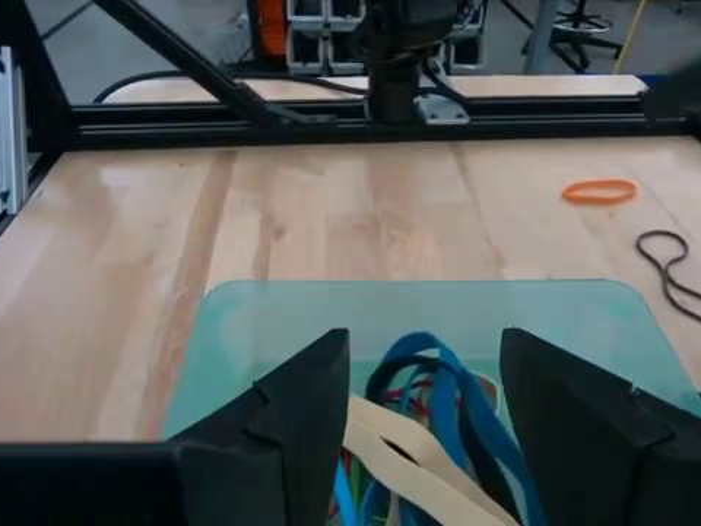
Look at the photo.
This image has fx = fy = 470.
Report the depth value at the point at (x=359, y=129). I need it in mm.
517 mm

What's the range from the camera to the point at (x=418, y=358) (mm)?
271 mm

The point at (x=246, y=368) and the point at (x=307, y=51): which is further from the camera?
The point at (x=307, y=51)

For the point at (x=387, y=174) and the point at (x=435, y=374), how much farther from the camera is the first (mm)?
215 mm

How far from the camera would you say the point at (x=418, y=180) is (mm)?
472 mm

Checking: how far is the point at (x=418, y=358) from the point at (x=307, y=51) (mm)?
1997 mm

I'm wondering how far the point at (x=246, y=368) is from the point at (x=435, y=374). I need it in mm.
112 mm

